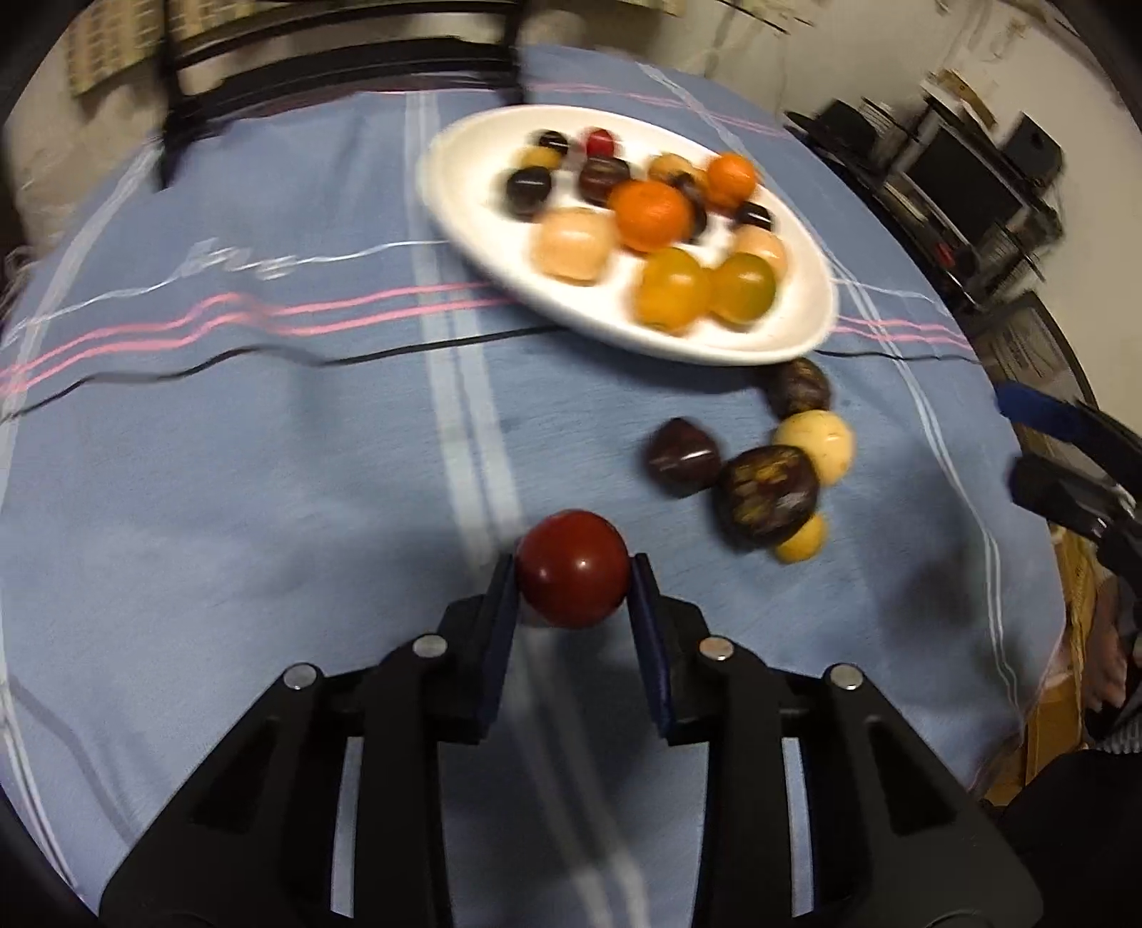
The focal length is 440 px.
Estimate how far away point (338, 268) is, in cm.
18.6
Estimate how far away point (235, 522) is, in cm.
12.4
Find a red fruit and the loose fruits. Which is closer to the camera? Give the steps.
Red fruit: at (572, 567), depth ~ 10.8 cm
Loose fruits: at (768, 492), depth ~ 15.3 cm
Compare the depths: 10.8 < 15.3
Answer: red fruit
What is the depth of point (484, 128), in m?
0.226
